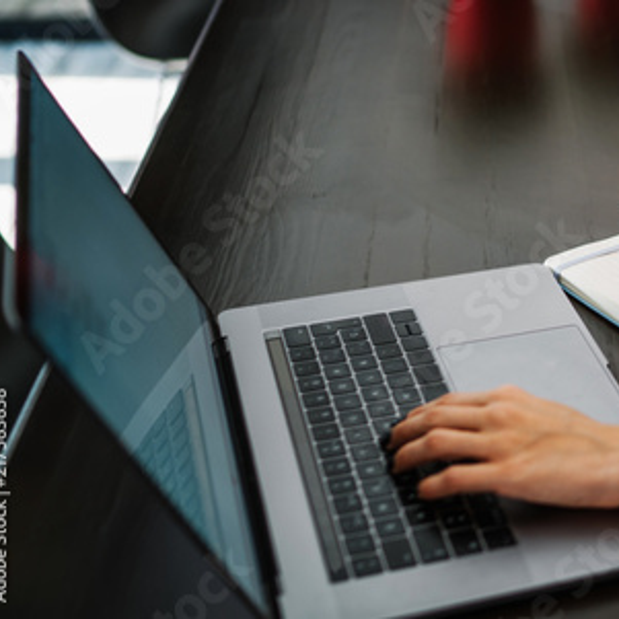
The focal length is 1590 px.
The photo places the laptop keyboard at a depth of 34 in.
